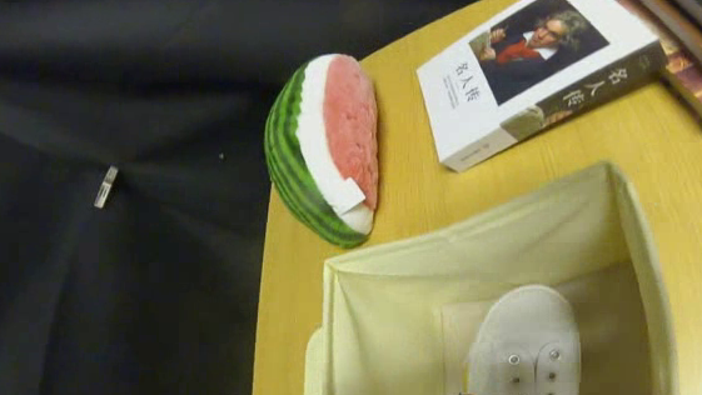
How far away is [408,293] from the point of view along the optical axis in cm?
31.4

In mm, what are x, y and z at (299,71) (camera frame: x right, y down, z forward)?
(-72, -208, 562)

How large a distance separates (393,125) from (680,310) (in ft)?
1.473

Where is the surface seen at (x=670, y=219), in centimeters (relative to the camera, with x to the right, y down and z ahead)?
(27.1, 1.0, 27.3)

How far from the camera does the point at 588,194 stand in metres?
0.190

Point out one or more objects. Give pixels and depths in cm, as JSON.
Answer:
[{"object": "watermelon-slice toy", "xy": [327, 151], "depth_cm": 46.8}, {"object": "cream fabric storage box", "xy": [389, 333], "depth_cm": 29.8}, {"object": "white book", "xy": [533, 68], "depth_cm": 37.0}]

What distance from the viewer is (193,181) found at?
100.7 cm

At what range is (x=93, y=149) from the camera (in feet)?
2.877

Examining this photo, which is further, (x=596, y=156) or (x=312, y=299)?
(x=312, y=299)

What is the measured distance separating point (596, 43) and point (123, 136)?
3.130 feet

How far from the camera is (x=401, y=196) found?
510 millimetres

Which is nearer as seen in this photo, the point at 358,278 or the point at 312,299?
the point at 358,278

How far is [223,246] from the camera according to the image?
1.035 m

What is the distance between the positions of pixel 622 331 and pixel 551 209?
0.159 m

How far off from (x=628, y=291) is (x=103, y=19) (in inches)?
36.12

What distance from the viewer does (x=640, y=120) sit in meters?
0.324

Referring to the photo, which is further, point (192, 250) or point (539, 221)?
point (192, 250)

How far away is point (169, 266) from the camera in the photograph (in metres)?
0.915
